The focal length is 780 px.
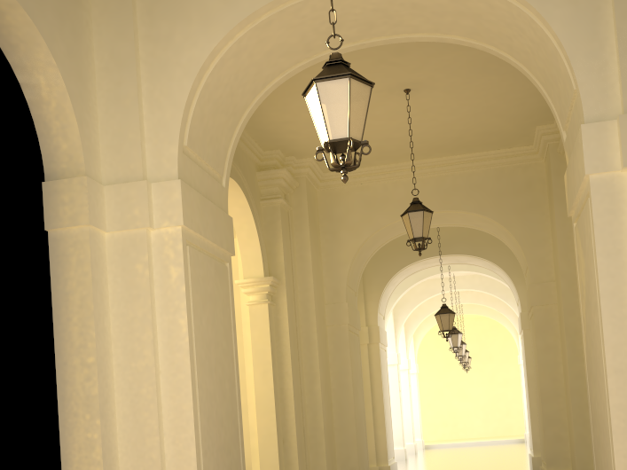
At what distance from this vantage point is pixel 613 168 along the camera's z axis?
652cm

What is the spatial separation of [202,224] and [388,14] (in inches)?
108

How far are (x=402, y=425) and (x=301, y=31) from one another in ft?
71.8

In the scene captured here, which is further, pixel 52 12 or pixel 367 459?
pixel 367 459

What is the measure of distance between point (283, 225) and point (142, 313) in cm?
740

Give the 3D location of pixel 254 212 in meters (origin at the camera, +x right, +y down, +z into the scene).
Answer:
(-1.02, -0.36, 13.69)

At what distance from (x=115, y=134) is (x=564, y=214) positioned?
8.98 m

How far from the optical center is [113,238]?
7.32 metres

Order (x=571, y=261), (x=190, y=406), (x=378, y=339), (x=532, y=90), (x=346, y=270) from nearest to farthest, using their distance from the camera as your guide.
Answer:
(x=190, y=406)
(x=532, y=90)
(x=571, y=261)
(x=346, y=270)
(x=378, y=339)

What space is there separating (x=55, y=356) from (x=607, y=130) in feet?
16.7

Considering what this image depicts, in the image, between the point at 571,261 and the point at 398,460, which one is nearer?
the point at 571,261

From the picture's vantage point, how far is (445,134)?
563 inches

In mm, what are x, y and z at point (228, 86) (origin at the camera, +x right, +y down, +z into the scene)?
(-840, -1438, 8176)

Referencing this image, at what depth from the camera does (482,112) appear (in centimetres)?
1339

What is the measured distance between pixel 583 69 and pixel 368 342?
13.5 meters

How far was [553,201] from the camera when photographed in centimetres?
1404

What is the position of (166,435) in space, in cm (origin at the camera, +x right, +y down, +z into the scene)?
(-135, 181, 691)

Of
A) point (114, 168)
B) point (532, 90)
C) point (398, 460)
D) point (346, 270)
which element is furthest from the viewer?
point (398, 460)

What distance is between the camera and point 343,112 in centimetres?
536

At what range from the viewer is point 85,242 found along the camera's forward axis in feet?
23.1

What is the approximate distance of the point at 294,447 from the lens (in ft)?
43.7

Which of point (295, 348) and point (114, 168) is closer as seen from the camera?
point (114, 168)

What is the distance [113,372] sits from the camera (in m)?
7.05
